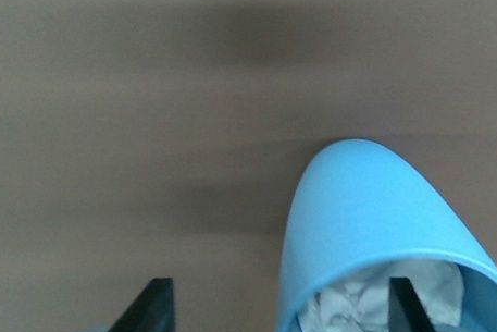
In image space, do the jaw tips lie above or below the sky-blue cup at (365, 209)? below
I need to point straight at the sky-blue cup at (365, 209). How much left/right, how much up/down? right 3.0cm, then up 3.8cm
